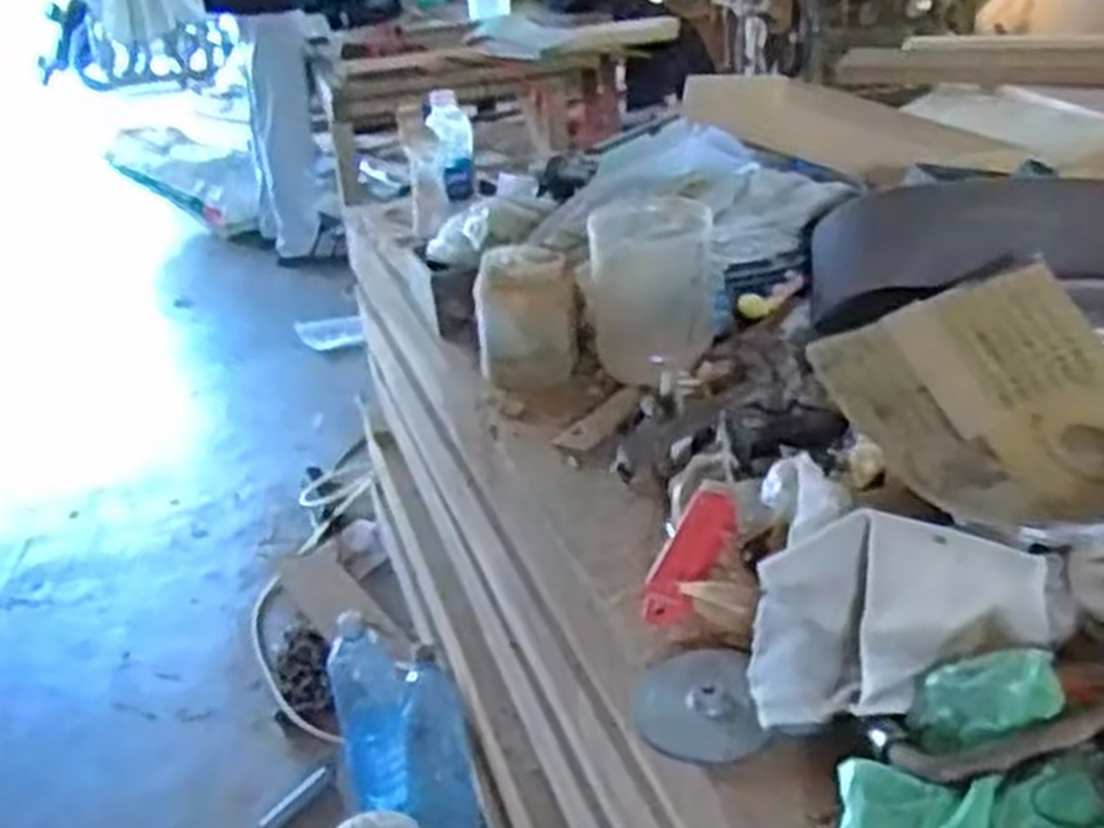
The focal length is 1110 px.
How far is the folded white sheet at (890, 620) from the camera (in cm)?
64.7
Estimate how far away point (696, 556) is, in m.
0.770
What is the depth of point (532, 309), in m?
1.092
